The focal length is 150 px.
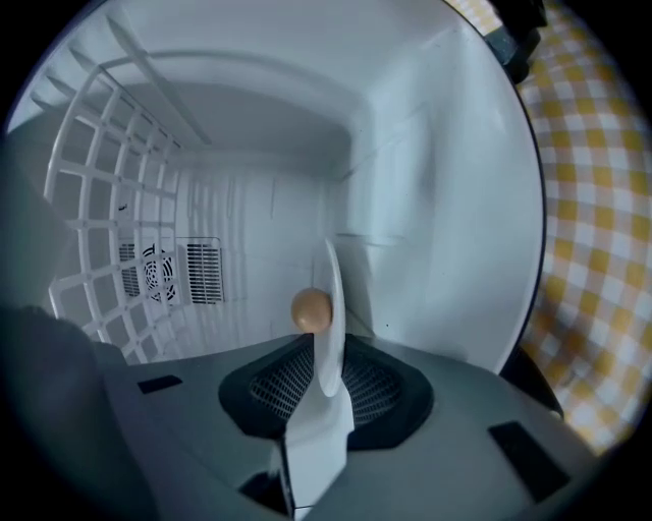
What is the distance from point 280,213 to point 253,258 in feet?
0.24

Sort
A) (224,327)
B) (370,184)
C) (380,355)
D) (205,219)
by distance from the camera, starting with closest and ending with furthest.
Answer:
(380,355) → (370,184) → (205,219) → (224,327)

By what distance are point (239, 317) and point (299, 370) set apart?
0.536 feet

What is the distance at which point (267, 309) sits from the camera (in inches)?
8.35

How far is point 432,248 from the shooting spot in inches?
2.42

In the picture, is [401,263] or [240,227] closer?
[401,263]

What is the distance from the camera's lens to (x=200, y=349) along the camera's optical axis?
0.625 ft

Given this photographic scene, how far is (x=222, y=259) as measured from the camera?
187mm

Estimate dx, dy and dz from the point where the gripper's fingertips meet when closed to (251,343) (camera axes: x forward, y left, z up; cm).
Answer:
(10.5, 11.2, -7.9)

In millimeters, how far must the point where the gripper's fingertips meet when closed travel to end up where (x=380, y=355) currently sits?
49

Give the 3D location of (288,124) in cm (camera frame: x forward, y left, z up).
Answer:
(12.3, 3.8, 13.7)

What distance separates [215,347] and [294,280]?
0.582 feet

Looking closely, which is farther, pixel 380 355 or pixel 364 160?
pixel 364 160

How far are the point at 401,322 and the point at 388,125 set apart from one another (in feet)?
0.41

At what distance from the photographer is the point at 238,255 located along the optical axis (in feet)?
0.63

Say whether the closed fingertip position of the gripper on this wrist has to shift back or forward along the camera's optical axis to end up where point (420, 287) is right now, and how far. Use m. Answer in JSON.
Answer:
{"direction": "back", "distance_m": 0.039}

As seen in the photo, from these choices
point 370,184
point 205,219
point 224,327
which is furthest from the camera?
point 224,327

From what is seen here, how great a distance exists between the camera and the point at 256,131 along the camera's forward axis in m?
0.13

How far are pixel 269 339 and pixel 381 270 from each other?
0.21 meters

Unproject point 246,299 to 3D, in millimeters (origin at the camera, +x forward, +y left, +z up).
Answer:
(203, 116, -57)

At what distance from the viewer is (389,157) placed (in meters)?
0.08

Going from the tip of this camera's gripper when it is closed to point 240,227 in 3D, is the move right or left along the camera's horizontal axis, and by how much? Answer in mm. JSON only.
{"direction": "left", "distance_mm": 106}

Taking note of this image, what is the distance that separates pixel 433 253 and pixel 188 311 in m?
0.29

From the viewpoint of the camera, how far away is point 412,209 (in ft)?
0.24

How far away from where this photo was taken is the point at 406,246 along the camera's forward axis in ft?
0.25

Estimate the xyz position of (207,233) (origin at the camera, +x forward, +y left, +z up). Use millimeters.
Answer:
(176, 161, 36)

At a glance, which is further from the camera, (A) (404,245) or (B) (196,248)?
(B) (196,248)
